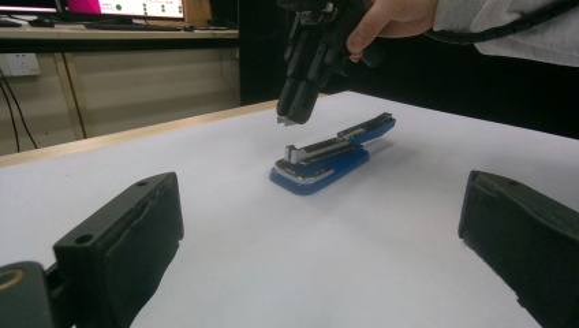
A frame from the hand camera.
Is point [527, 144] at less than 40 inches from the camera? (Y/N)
Y
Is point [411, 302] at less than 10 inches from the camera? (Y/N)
Y
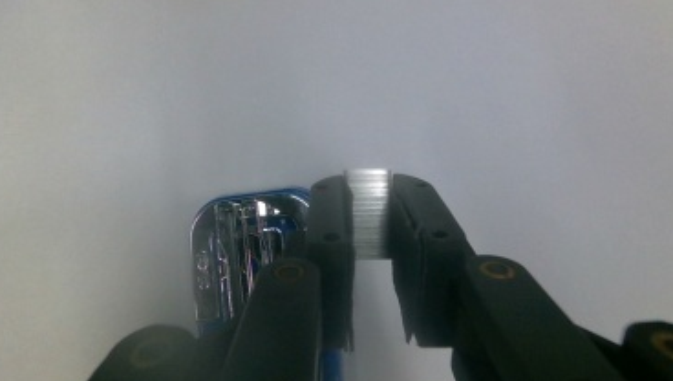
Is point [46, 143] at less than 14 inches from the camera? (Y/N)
Y
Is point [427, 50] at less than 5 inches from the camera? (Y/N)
N
